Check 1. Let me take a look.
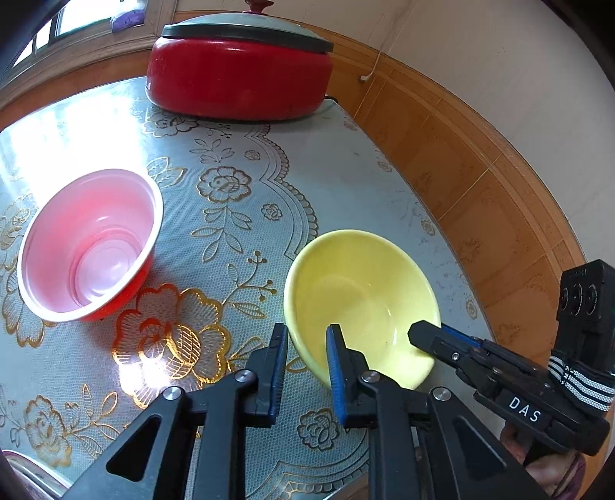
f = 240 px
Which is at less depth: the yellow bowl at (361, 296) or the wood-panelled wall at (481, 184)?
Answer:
yellow bowl
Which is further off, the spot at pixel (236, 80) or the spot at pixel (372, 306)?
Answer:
spot at pixel (236, 80)
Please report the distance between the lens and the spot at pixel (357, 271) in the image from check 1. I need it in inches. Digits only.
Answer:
7.3
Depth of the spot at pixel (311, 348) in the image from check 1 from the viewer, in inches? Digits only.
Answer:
6.1
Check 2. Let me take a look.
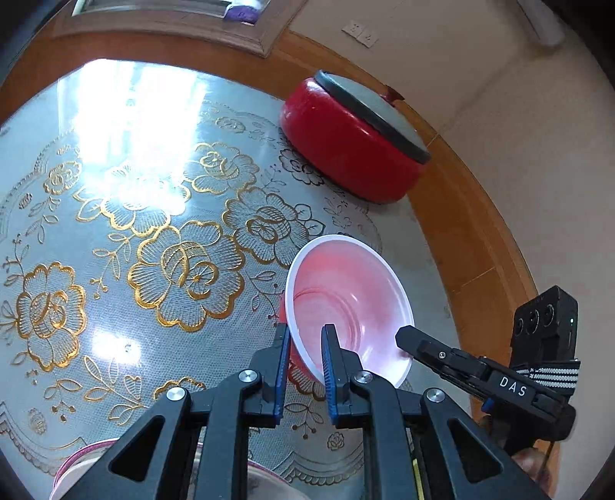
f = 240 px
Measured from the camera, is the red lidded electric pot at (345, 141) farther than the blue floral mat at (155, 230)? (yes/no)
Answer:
Yes.
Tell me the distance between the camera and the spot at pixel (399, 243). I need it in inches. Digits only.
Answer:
17.4
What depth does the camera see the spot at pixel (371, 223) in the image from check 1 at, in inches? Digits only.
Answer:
10.1
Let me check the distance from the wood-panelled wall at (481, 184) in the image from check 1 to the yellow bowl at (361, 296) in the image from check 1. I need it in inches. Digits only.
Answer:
36.2
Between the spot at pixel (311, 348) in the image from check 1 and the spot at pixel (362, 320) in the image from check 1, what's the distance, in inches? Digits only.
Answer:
1.9
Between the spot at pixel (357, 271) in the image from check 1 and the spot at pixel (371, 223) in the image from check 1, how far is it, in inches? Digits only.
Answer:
3.7
